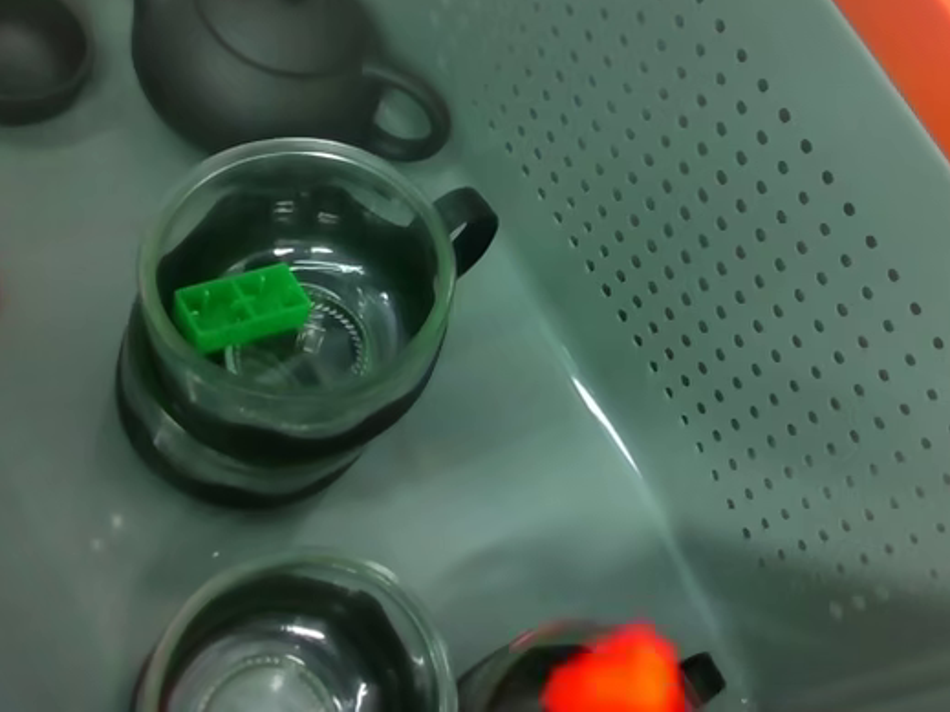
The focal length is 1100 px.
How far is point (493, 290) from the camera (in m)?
0.402
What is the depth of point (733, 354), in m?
0.339
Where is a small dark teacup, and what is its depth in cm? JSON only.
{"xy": [15, 43], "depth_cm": 34.6}
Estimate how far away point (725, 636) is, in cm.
37.5
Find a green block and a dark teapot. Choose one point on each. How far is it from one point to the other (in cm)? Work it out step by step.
Green block: pixel (238, 304), depth ≈ 27.8 cm
Dark teapot: pixel (262, 28), depth ≈ 34.3 cm
Gap across the image ≈ 8.4 cm
Depth gap = 34.3 - 27.8 = 6.5 cm
Distance = √(gap across the image² + depth gap²) = √(8.4² + 6.5²) = 10.6 cm
